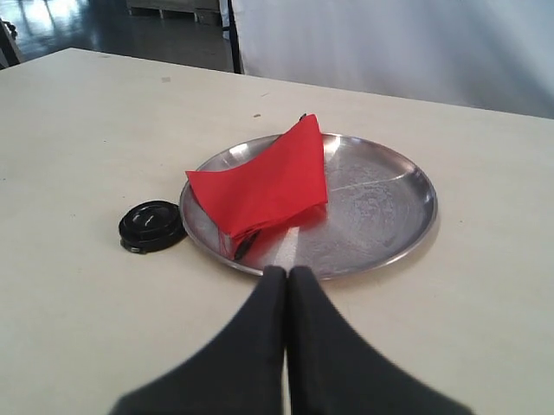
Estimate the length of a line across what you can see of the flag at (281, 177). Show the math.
True span ≈ 14.7 cm
Edge pixels: (206, 213), (324, 157)
Span in the image = √((324 - 206)² + (213 - 157)²) = 131 px
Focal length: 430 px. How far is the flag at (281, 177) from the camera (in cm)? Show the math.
Depth = focal length × true span / span in the image = 430 × 14.7 / 131 = 48.3 cm
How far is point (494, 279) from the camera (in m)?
0.36
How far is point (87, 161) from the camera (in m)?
0.56
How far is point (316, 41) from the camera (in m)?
1.18
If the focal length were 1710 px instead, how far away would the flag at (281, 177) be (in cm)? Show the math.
Depth = focal length × true span / span in the image = 1710 × 14.7 / 131 = 191.9 cm
